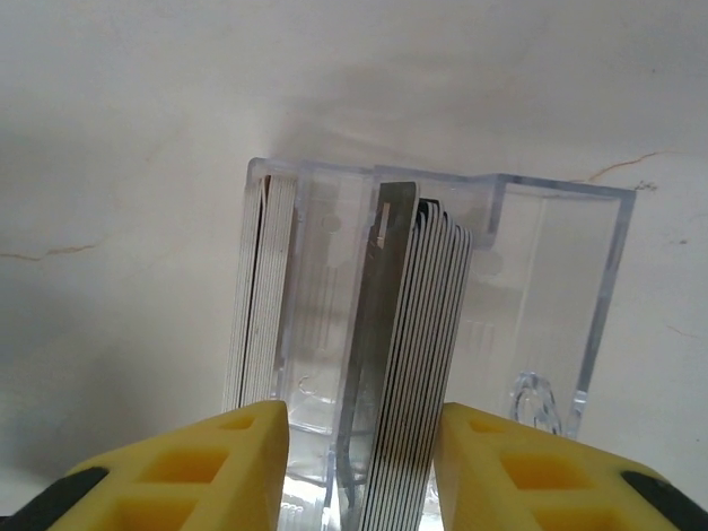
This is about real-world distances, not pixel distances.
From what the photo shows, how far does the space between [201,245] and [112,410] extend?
0.312 ft

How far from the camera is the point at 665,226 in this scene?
0.535ft

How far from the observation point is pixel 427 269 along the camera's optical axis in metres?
0.093

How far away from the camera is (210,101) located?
183 mm

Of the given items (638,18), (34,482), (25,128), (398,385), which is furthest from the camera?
(34,482)

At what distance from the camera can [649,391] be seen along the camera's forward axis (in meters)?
0.172

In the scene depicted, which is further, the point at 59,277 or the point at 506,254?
the point at 59,277

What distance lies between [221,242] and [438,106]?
10.5 centimetres

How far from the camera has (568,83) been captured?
161mm

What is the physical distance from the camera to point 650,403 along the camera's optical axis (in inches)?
6.80

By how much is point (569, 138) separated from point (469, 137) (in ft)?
0.120

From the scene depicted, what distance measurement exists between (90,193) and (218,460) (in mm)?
172

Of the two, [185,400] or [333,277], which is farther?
[185,400]

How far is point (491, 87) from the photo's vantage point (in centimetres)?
16.6

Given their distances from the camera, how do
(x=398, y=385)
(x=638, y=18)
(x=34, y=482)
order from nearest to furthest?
(x=398, y=385) < (x=638, y=18) < (x=34, y=482)

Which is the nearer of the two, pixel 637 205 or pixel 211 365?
pixel 637 205

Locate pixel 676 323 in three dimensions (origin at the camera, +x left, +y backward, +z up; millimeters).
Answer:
(-123, -167, -22)

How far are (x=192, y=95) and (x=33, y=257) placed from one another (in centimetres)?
10.9

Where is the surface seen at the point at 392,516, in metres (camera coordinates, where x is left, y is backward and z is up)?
(-0.009, -0.101, -0.058)

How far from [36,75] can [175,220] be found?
0.294 ft

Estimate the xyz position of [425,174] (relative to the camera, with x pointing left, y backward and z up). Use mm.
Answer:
(-28, -174, 36)

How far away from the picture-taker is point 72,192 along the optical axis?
19.9 centimetres

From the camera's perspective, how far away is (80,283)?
0.205 meters
